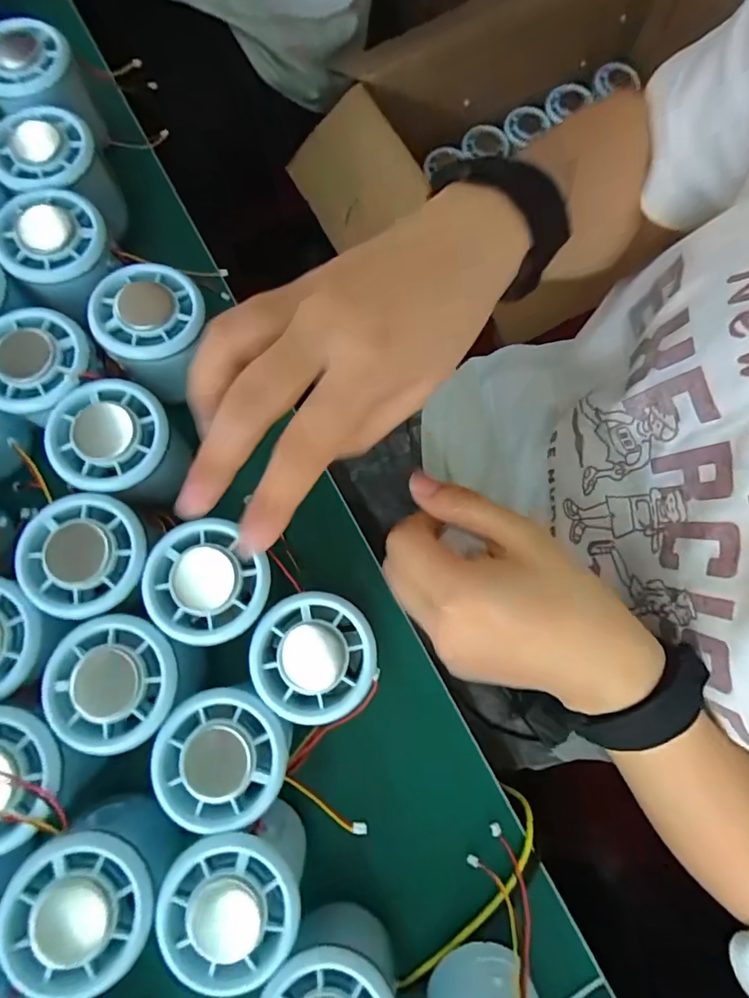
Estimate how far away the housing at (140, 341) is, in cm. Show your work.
Edge pixels: (160, 264), (161, 400)
Actual size: about 7.7 cm
Apparent size = sqrt((161 - 160)^2 + (400 - 264)^2) = 136 px
Focal length: about 500 px
Depth = focal length * actual size / apparent size = 500 * 7.7 / 136 = 28.3 cm
